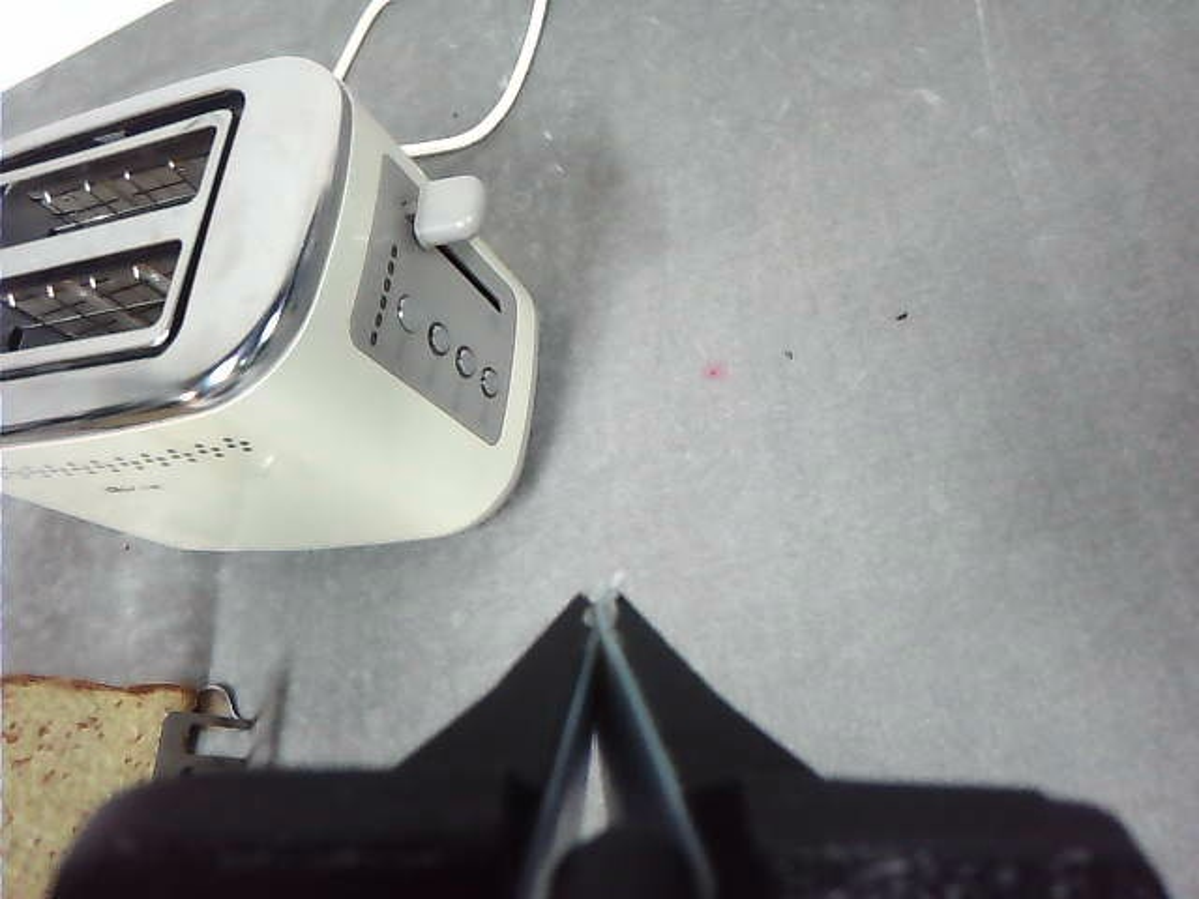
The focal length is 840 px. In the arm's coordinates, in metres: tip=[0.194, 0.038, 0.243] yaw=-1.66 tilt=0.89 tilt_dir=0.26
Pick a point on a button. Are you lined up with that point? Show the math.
Button: at (452, 208)
Going straight down, the gripper lands at: (844, 759)
Error right in the image ≈ -0.106 m
Error up in the image ≈ 0.188 m
Image right, in the arm's axes = (cos(yaw), sin(yaw)) = (cos(-1.66), sin(-1.66)) = (-0.089, -0.996)
Image up, in the arm's axes = (-sin(yaw), cos(yaw)) = (0.996, -0.089)
Move = error right × image right + error up × image up = -0.106 × (-0.089, -0.996) + 0.188 × (0.996, -0.089) = (0.197, 0.089) m
New position = tip + move = (0.194, 0.038) + (0.197, 0.089) = (0.391, 0.127) m
Distance to move = √(0.197² + 0.089²) = 0.216 m
Lined up (within 0.02 m)? 0.216 ≥ 0.02, so no
